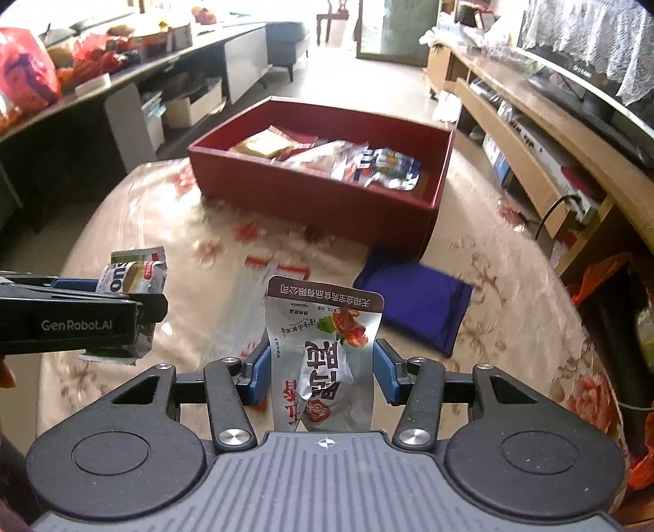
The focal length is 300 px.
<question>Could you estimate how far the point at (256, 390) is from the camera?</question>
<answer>9.5cm.</answer>
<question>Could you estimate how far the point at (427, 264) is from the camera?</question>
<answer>28.6cm.</answer>
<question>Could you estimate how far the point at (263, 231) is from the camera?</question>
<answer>31.3cm.</answer>
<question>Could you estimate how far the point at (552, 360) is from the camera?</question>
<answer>21.9cm.</answer>
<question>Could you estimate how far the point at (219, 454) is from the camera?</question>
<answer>5.3cm.</answer>
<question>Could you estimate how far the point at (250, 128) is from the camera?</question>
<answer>38.6cm.</answer>
